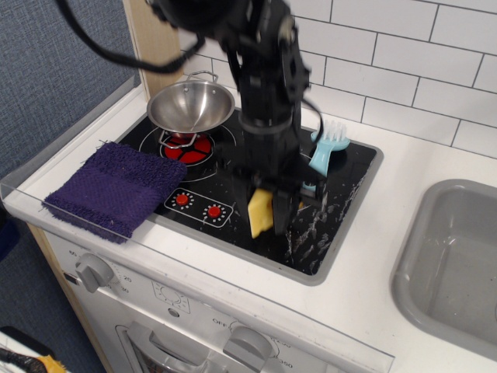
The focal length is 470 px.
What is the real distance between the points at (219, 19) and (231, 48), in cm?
8.7
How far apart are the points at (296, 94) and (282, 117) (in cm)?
2.0
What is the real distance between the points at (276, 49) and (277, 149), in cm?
8.2
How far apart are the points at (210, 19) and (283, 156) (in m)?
0.160
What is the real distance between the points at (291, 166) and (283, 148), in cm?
1.6
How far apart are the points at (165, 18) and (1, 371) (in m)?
0.218
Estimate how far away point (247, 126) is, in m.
0.344
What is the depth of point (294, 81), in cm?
33.0
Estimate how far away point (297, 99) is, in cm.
34.7
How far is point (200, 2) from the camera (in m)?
0.225
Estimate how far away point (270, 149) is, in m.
0.359
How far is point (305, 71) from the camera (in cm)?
34.5
